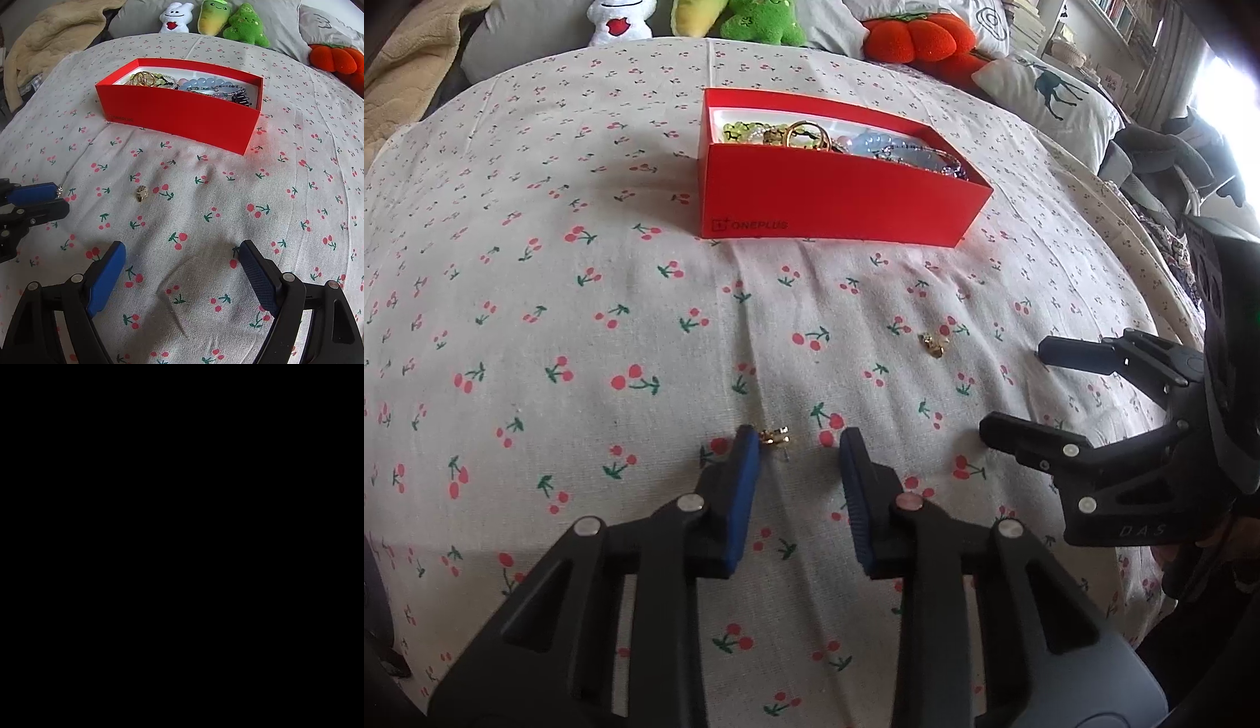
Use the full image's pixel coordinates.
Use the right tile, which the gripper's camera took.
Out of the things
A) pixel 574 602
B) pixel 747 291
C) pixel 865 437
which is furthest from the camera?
pixel 747 291

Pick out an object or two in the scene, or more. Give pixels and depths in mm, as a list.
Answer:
- small gold earring (773,436): 121 mm
- red box (840,185): 163 mm

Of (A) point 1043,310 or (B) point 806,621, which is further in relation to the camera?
(A) point 1043,310

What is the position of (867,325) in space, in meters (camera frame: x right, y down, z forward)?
(0.035, -0.013, 0.166)

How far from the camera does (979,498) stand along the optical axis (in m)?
0.119

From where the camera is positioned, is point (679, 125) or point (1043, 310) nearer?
point (1043, 310)

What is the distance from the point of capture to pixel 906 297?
0.588 feet

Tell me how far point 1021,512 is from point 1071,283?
0.242 metres

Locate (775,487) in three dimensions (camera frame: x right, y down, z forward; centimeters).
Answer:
(-0.7, 4.6, 11.0)

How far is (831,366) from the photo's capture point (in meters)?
0.145

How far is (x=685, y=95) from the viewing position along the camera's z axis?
27.2cm

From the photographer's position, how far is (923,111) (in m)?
0.376

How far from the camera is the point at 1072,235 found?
0.316 m

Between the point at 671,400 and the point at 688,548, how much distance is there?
65mm

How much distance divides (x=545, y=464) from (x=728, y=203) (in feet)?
0.465

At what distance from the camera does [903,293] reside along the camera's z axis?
0.592 ft

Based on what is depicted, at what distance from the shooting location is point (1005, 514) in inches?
4.55

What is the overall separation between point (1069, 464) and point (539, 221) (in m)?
0.278
